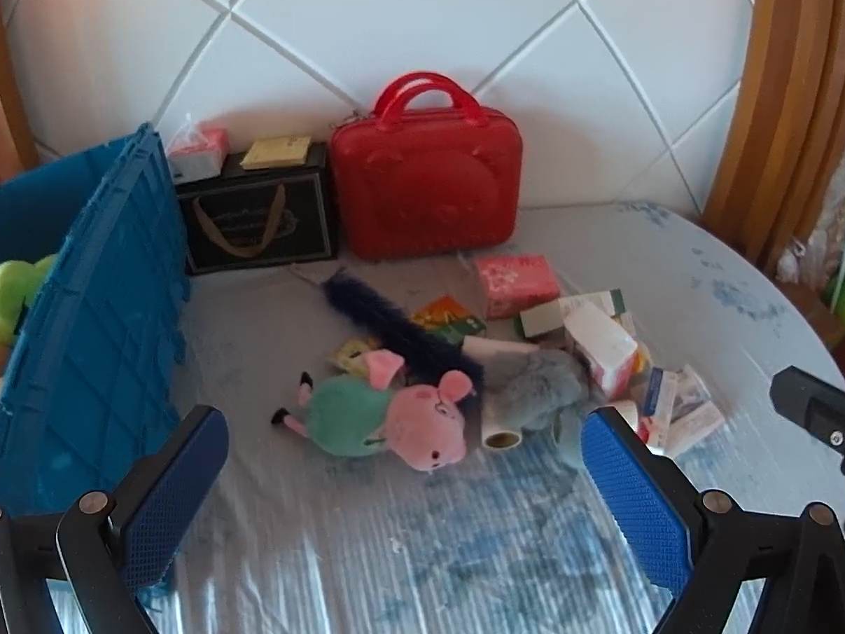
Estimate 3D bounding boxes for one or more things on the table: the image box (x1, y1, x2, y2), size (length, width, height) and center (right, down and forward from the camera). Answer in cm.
- gray plush toy: [484, 350, 589, 432], [11.6, 6.8, 10.7], [12.6, 10.2, 47.5] cm
- pink pig plush toy: [272, 350, 473, 471], [20.7, 11.7, 9.2], [-5.0, 11.3, 47.4] cm
- cardboard tube: [481, 397, 523, 452], [4.9, 3.3, 5.7], [9.3, 12.9, 48.4] cm

